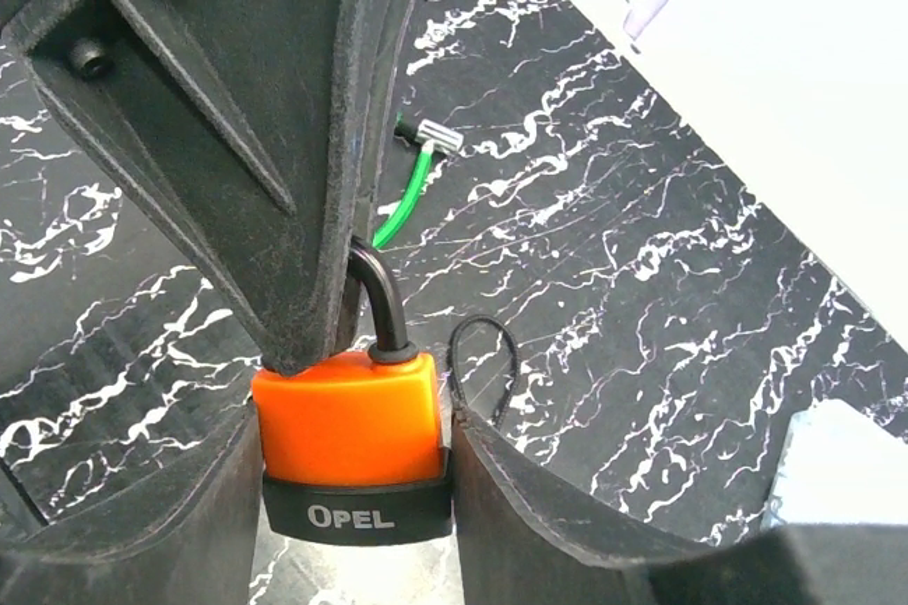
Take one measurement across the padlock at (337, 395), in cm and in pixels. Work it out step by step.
Actual size: about 4.1 cm
Opposite edges: (256, 404), (437, 385)
Size in pixels = sqrt((437 - 256)^2 + (404 - 385)^2) = 182 px
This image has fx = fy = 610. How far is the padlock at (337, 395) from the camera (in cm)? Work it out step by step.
Distance from the camera = focal length * actual size / size in pixels = 610 * 4.1 / 182 = 13.7 cm
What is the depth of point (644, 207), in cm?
59.1
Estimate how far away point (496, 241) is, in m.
0.54
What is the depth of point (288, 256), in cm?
12.1
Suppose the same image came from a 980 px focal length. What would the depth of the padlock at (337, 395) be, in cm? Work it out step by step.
Distance from the camera = focal length * actual size / size in pixels = 980 * 4.1 / 182 = 22.1 cm
